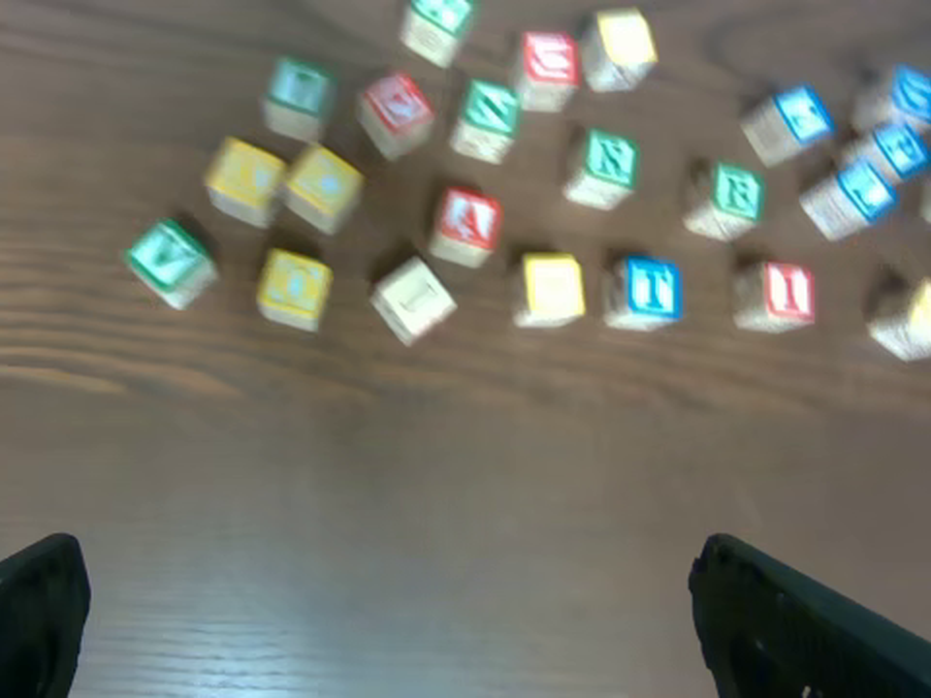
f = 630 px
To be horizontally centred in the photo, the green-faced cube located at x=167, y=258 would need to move right.
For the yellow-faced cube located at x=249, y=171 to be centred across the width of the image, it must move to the right.
